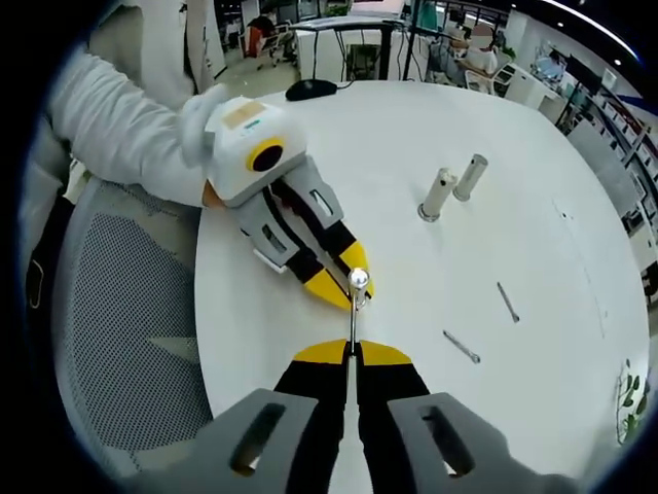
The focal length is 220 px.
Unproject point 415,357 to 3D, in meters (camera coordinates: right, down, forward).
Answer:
(0.064, 0.097, 0.167)

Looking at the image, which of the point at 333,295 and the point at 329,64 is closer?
the point at 333,295

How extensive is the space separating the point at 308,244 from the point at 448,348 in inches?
6.72

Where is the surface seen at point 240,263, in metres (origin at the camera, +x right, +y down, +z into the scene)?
(-0.109, 0.017, 0.210)

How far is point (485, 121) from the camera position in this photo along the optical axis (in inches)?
14.21

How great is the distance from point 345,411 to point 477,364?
0.428 feet

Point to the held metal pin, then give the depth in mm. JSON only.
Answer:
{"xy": [357, 278], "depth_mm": 138}

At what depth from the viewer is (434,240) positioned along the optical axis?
0.22 m

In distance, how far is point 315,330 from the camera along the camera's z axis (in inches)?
7.09

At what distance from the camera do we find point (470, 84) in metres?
1.46

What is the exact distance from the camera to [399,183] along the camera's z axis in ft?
0.84

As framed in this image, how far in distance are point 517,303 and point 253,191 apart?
0.29m

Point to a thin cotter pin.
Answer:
[353, 323]

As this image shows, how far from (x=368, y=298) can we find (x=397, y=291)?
1.11 inches

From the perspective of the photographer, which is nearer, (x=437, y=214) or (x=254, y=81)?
(x=437, y=214)

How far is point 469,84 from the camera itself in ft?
4.81

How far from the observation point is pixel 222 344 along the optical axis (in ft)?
0.56

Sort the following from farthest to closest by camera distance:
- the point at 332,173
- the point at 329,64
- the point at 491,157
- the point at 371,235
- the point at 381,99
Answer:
the point at 329,64
the point at 381,99
the point at 491,157
the point at 332,173
the point at 371,235

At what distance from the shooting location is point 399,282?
20.0 centimetres
